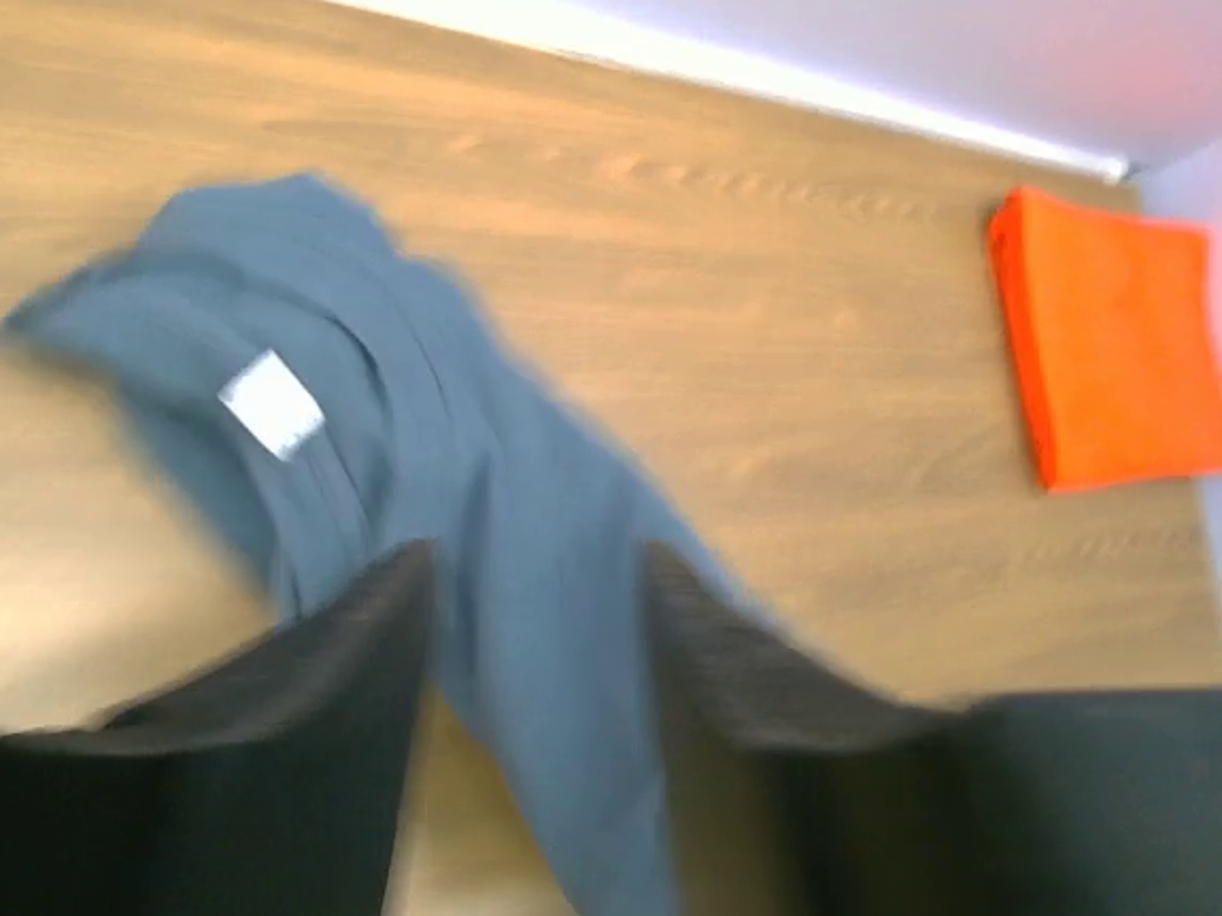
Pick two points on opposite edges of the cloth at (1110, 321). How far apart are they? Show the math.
True size ≈ 20.1 cm
Edge pixels: (1093, 211), (1135, 480)
Apparent size = √((1135 − 1093)² + (480 − 211)²) = 272 px
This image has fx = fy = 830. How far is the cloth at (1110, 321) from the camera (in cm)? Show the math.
Depth = focal length × true size ÷ apparent size = 830 × 20.1 ÷ 272 = 61.3 cm
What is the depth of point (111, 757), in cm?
7.0
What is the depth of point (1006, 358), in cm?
57.3
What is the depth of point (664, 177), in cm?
46.9
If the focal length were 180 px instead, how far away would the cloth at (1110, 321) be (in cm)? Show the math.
Depth = focal length × true size ÷ apparent size = 180 × 20.1 ÷ 272 = 13.3 cm
